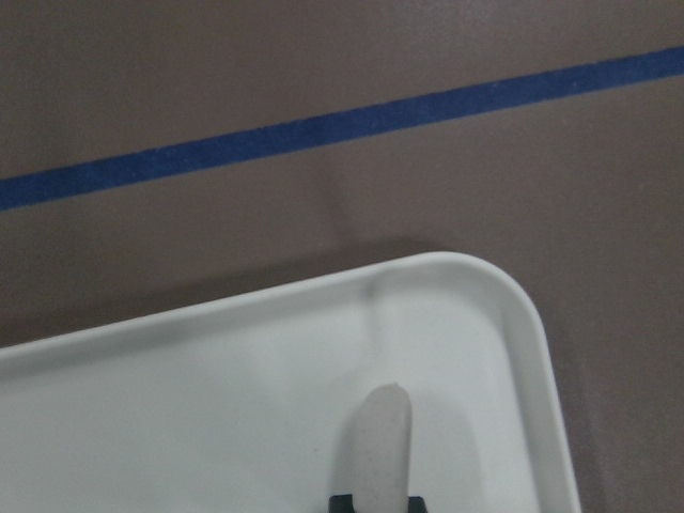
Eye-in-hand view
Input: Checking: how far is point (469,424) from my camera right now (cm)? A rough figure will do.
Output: 18
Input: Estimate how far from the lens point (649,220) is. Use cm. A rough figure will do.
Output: 18
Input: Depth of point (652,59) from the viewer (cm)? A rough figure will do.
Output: 19
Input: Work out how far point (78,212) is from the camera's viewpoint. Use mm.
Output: 171
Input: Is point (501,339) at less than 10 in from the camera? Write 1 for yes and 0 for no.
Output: 1
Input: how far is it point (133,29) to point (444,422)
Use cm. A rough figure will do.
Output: 18
